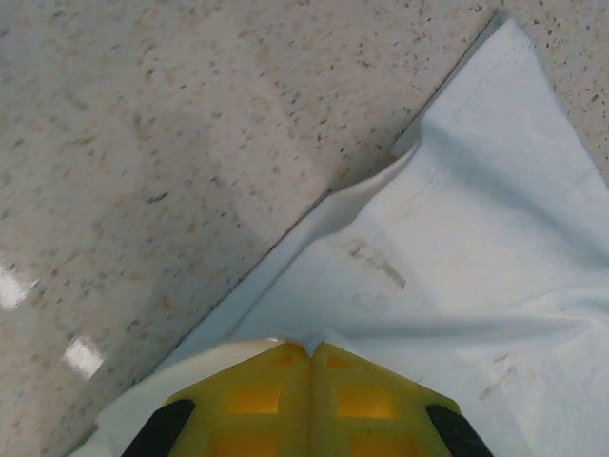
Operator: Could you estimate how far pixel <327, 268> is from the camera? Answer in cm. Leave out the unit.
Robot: 18.1
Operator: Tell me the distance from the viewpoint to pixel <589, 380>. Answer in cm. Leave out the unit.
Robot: 26.9
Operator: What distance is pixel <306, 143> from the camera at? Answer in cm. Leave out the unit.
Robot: 16.2
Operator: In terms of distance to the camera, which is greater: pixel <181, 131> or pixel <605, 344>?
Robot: pixel <605, 344>
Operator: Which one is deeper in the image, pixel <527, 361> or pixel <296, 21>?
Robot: pixel <527, 361>
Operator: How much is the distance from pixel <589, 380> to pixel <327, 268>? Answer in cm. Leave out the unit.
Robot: 23.5
